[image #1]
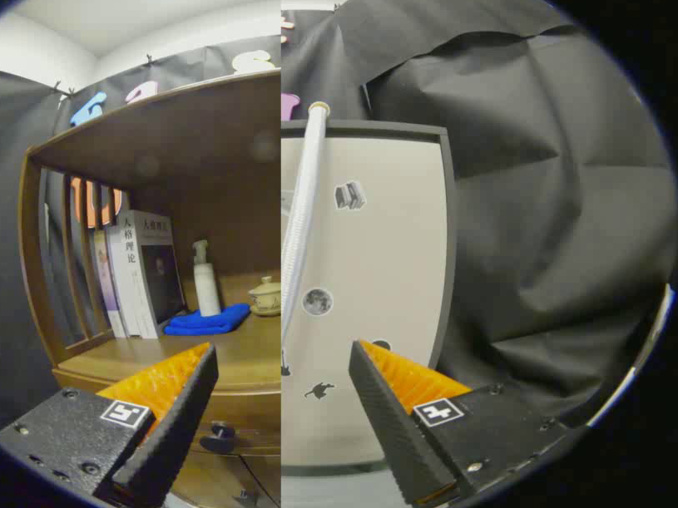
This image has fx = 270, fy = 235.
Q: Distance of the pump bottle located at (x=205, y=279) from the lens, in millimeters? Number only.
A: 492
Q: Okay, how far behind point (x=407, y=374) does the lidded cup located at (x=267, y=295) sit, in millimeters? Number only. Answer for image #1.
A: 379
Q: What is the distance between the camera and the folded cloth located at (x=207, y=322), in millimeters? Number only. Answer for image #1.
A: 409
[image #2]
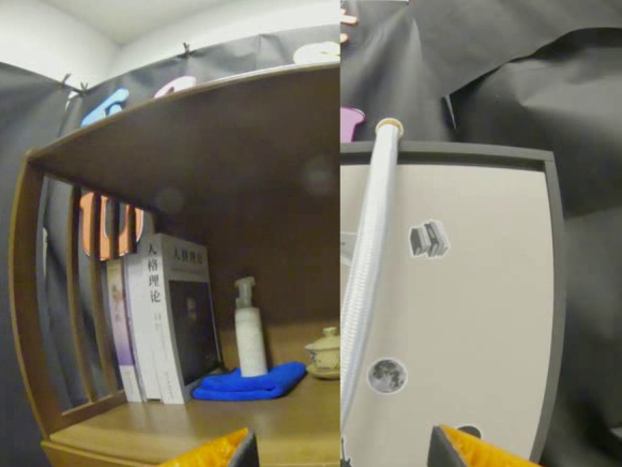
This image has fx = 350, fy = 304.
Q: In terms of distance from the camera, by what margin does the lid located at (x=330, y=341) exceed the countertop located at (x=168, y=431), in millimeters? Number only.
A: 190
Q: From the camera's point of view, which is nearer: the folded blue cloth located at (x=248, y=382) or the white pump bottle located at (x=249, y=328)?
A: folded blue cloth
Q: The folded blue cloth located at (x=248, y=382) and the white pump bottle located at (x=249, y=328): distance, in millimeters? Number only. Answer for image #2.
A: 122
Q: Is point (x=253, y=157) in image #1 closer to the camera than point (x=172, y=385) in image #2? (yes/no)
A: No.
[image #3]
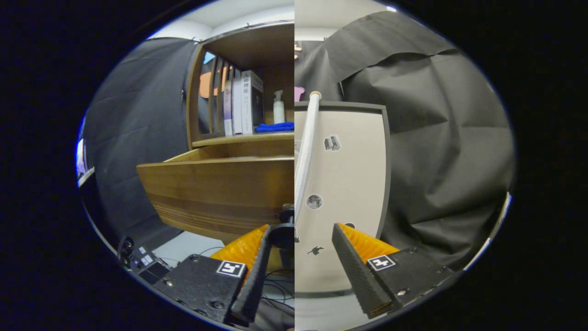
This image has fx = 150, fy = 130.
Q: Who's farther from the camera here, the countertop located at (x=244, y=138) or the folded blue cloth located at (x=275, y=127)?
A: folded blue cloth
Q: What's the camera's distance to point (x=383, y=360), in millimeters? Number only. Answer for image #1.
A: 124
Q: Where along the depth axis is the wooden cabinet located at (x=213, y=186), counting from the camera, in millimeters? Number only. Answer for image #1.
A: 529
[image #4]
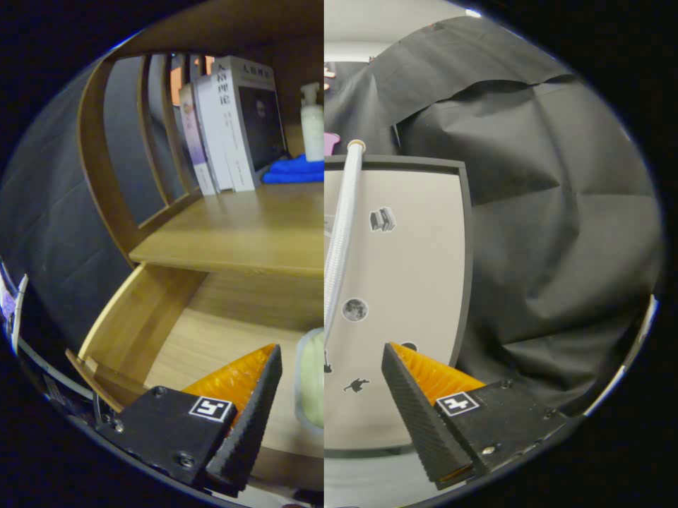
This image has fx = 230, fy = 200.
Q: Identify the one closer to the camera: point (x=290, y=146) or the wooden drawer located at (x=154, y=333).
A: wooden drawer located at (x=154, y=333)
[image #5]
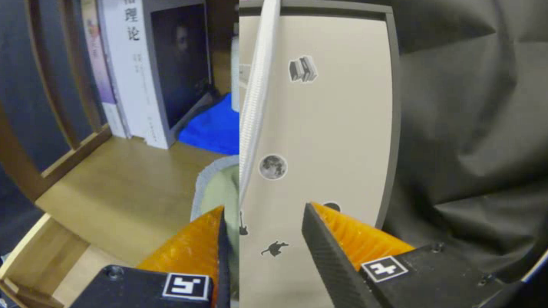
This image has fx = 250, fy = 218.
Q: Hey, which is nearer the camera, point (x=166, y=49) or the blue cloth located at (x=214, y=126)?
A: point (x=166, y=49)
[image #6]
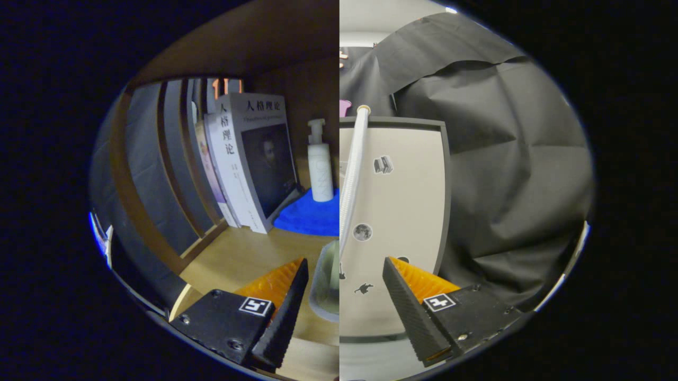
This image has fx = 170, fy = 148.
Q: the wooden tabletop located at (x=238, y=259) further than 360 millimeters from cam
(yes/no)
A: No.
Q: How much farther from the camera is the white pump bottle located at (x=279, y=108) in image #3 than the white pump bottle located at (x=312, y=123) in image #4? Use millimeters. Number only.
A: 214
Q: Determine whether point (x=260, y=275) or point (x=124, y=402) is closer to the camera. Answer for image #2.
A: point (x=124, y=402)
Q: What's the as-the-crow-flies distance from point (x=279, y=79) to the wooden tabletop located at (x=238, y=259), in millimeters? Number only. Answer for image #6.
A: 405
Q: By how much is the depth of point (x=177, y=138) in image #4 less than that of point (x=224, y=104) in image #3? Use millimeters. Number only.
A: 196
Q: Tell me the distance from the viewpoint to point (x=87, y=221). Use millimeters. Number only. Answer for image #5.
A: 192
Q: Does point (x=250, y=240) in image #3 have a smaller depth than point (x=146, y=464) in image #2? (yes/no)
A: Yes.
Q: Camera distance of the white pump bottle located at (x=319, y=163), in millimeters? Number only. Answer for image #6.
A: 313
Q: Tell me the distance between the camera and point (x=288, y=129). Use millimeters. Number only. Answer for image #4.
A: 374
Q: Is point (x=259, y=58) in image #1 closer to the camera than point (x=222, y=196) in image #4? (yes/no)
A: No.
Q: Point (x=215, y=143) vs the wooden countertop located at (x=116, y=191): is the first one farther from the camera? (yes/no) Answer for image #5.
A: Yes.
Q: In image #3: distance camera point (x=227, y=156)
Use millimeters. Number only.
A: 405
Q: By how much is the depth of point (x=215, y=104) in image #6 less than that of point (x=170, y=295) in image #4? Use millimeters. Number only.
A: 75
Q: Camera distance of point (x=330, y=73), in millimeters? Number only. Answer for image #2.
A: 295
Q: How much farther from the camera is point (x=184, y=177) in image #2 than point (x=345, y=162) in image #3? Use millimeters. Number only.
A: 346
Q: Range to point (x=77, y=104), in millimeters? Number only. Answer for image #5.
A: 237
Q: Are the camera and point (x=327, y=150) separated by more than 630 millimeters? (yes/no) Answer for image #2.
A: No.
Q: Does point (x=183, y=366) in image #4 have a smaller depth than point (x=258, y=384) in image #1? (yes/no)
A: Yes.
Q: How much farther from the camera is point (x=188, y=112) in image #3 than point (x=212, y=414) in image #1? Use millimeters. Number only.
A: 48
